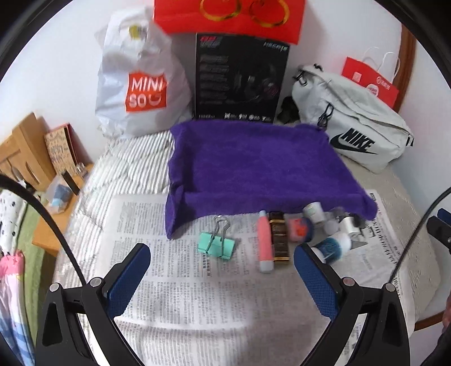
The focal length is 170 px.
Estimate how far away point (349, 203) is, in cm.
24.0
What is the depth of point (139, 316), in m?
0.144
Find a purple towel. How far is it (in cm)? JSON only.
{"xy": [227, 167], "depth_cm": 30.2}
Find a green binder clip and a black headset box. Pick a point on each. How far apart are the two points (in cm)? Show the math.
Green binder clip: pixel (213, 244), depth ~ 20.2 cm
Black headset box: pixel (240, 71), depth ~ 31.4 cm
Gap across the image ~ 34.1 cm
Depth gap = 31.4 - 20.2 = 11.2 cm
Straight-line distance = sqrt(gap across the image**2 + depth gap**2) = sqrt(34.1**2 + 11.2**2) = 35.9 cm
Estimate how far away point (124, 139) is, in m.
0.356
